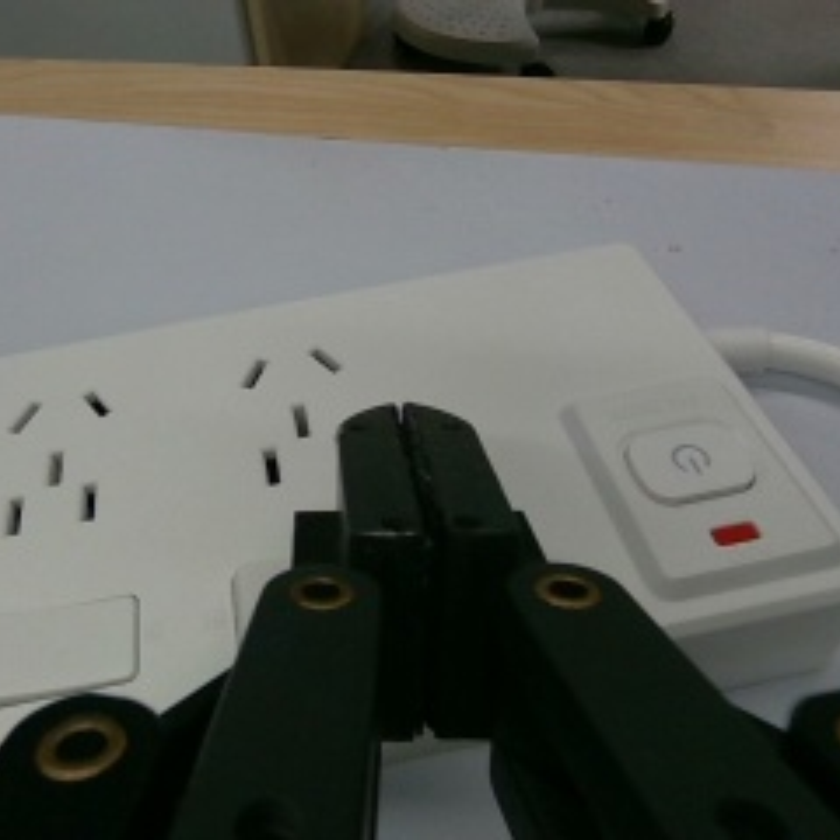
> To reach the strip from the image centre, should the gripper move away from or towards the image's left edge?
Towards
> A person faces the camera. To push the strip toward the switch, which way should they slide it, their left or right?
Left
